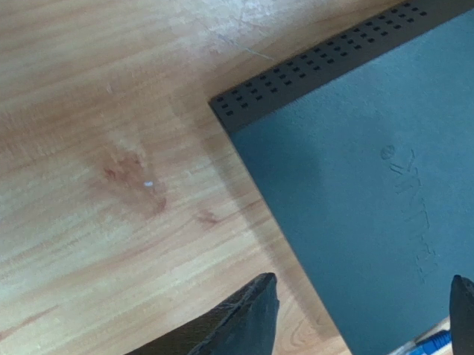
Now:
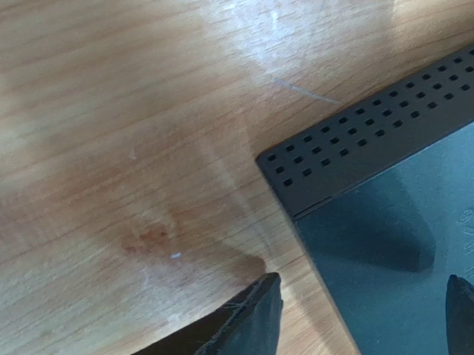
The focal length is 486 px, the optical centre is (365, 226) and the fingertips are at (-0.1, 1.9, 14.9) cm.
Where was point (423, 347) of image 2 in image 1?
[386, 305]
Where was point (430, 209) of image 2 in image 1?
[351, 142]
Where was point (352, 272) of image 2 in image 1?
[303, 216]
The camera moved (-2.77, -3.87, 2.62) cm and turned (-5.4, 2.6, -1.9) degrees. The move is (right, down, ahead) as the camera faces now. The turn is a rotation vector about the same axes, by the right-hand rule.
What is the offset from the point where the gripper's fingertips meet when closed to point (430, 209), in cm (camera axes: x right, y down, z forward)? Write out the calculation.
Match in image 1: (351, 142)
Lens distortion: small
With the camera's turn undone = (351, 142) rotated by (5.4, -2.6, 1.9) degrees = (332, 93)
Shift in y = 93 - 209 = -116 px
Pixels from centre = 93 - 226 = -133 px
Depth = (focal length × move down - pixels from centre × move ahead) / shift = (486 × (-3.87) - (-133) × 2.62) / (-116) = (-1880.82 - (-348.46)) / (-116) = -1532.36 / (-116) = 13.2 cm
Right of the camera = (x - centre x) × depth / focal length = (430 - 365) × 13.2 / 486 = 1.8 cm
Down from the camera = (y - centre y) × depth / focal length = (209 - 226) × 13.2 / 486 = -0.5 cm
Offset = (right, down, depth) - fingertips = (1.8, -0.5, 13.2) - (-0.1, 1.9, 14.9) = (1.9, -2.4, -1.7) cm
If I closed now, would that point be between the fingertips? no
